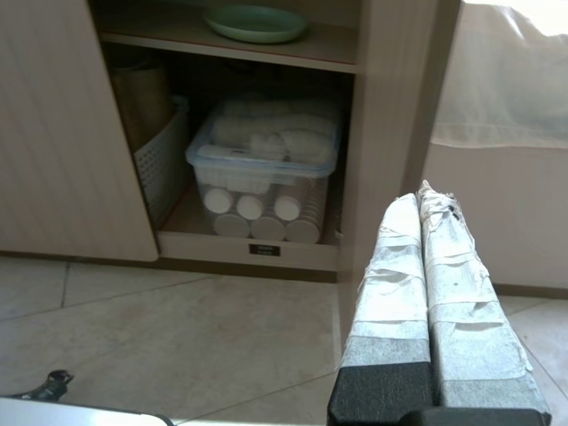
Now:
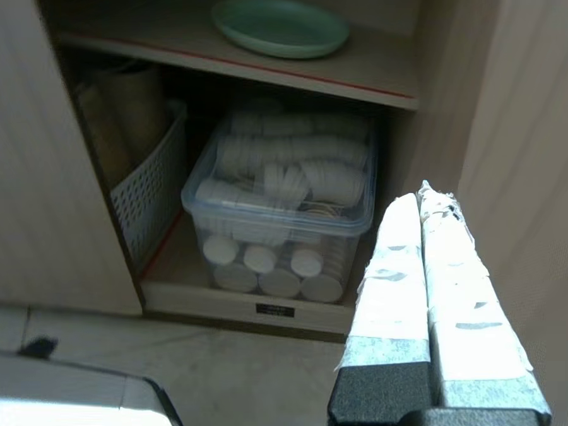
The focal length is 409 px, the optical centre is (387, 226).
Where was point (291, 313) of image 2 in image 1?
[277, 252]
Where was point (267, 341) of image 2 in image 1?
[260, 281]
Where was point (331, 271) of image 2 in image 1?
[308, 217]
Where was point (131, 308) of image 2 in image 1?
[150, 257]
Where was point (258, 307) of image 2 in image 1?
[250, 247]
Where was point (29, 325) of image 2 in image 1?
[69, 276]
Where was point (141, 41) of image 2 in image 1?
[153, 36]
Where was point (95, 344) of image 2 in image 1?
[121, 287]
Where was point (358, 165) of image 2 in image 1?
[326, 134]
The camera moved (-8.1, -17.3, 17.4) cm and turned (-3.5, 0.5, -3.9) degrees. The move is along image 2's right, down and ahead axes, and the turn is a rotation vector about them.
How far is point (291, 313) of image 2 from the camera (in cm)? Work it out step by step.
Match in image 1: (277, 252)
Lens distortion: small
Without the rotation = (277, 252) rotated by (3.5, -0.5, 3.9) degrees = (273, 219)
Parallax in y = 219 - 313 = -94 px
Pixels from centre = 219 - 226 = -7 px
Depth = (focal length * move down - pixels from centre * move ahead) / parallax = (409 * (-17.3) - (-7) * 17.4) / (-94) = (-7075.7 - (-121.8)) / (-94) = -6953.9 / (-94) = 74.0 cm
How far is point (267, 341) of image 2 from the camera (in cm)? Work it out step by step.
Match in image 1: (260, 281)
Lens distortion: small
Without the rotation = (260, 281) rotated by (3.5, -0.5, 3.9) degrees = (254, 247)
Parallax in y = 247 - 341 = -94 px
Pixels from centre = 247 - 226 = 21 px
Depth = (focal length * move down - pixels from centre * move ahead) / parallax = (409 * (-17.3) - 21 * 17.4) / (-94) = (-7075.7 - 365.4) / (-94) = -7441.1 / (-94) = 79.2 cm
